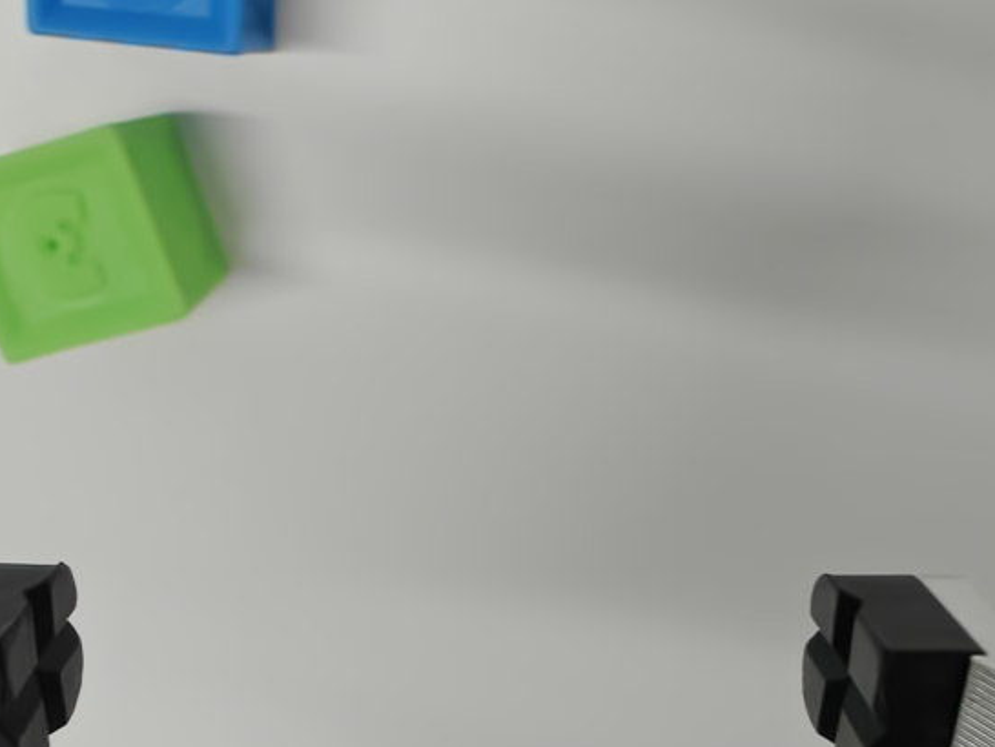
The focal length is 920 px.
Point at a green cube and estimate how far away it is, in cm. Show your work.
Position in the image: (81, 234)
Opposite edges: (53, 143), (110, 335)
Size in pixels = √((110 − 53)² + (335 − 143)²) = 200 px
Actual size ≈ 5.3 cm
Depth = focal length × actual size / size in pixels = 920 × 5.3 / 200 = 24.4 cm
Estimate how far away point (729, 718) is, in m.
0.354
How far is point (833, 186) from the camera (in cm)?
29.5
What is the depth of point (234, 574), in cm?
33.8
